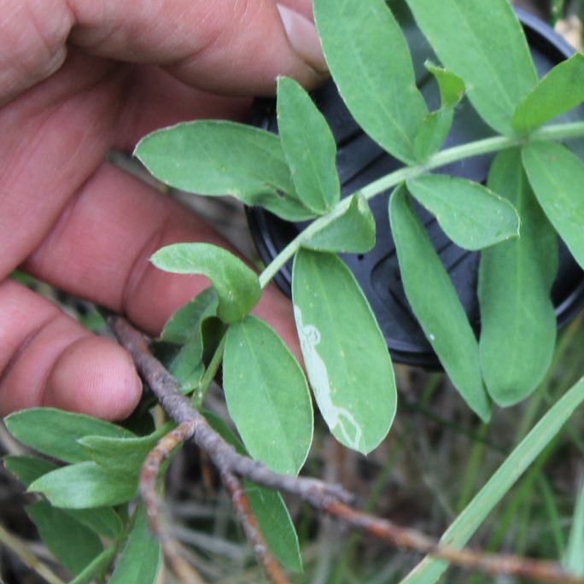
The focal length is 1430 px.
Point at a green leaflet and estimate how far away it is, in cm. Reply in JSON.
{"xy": [516, 293], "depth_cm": 23.4}
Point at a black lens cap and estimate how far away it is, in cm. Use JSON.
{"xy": [380, 164], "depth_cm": 25.4}
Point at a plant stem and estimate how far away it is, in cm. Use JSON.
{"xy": [541, 132], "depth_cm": 23.7}
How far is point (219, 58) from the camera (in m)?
0.244
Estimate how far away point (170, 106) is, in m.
0.268
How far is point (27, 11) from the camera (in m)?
0.225
